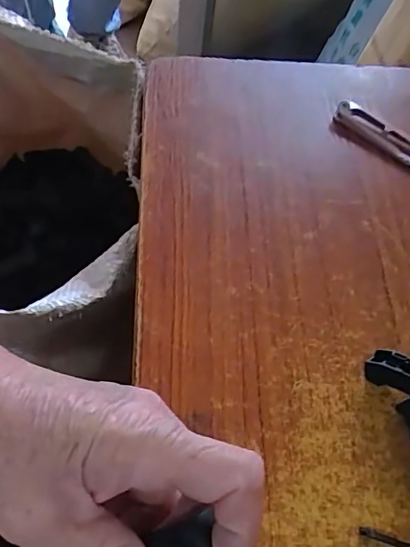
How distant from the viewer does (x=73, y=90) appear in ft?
1.520

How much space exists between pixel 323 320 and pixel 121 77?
0.894ft

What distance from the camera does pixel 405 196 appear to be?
36.3 centimetres

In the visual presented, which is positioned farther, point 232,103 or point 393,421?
point 232,103

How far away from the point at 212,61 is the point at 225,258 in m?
0.183

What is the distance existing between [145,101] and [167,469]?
299 mm

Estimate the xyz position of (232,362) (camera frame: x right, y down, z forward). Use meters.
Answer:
(0.016, 0.051, 0.282)

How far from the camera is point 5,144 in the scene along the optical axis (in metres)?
0.555

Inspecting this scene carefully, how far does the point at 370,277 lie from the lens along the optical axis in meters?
0.321

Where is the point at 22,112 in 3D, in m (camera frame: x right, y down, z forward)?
(-0.195, -0.170, 0.534)

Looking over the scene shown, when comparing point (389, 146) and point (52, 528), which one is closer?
point (52, 528)

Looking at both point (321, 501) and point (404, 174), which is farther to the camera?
point (404, 174)

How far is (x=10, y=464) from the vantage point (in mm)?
154

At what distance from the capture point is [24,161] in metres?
0.583

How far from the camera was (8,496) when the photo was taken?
152 mm

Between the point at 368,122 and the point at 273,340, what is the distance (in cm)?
19.7

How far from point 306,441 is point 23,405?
15.9cm

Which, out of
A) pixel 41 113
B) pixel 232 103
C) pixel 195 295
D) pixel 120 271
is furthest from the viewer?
pixel 41 113

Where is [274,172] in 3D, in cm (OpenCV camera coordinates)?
(4.9, -7.1, 36.9)

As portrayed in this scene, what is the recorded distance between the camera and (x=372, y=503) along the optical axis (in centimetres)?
24.7

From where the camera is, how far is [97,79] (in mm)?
441

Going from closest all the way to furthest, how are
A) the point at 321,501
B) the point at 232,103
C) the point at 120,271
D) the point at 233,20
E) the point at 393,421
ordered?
the point at 321,501 → the point at 393,421 → the point at 120,271 → the point at 232,103 → the point at 233,20

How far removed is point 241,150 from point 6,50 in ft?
0.900
